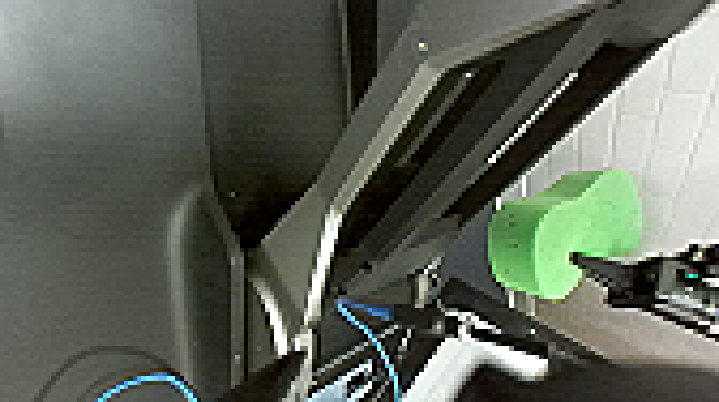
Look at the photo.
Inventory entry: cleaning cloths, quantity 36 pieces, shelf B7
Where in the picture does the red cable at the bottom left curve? That cable is blue, not red.
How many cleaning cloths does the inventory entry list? The entry lists 36 pieces.
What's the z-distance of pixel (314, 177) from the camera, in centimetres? 42.3 centimeters.
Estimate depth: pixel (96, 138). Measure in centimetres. 25.3 centimeters.
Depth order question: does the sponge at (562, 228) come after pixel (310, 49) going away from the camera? Yes.
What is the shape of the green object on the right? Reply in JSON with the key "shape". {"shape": "peanut-like, with a pinched middle"}
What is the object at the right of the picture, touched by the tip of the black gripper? A sponge
